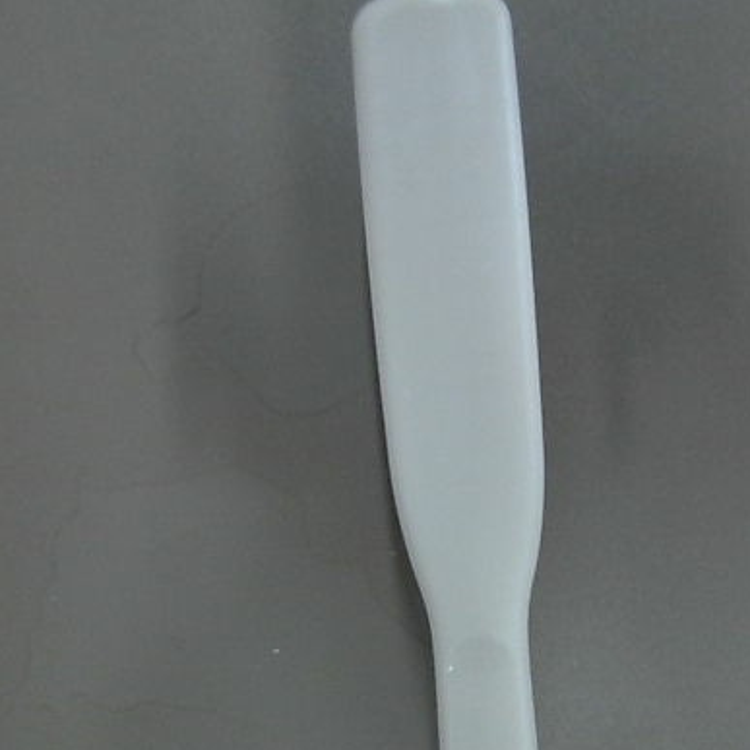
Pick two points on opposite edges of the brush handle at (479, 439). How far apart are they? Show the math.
True size ≈ 4.0 cm
Endpoints: (387, 446), (542, 435)
Size in the image = √((542 - 387)² + (446 - 435)²) = 155 px
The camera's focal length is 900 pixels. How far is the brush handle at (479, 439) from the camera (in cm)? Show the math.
Depth = focal length × true size / size in the image = 900 × 4.0 / 155 = 23.2 cm
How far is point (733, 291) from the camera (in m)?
0.265
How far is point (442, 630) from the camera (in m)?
0.240
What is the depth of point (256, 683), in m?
0.282
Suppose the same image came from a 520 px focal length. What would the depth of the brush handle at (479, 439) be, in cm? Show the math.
Depth = focal length × true size / size in the image = 520 × 4.0 / 155 = 13.4 cm
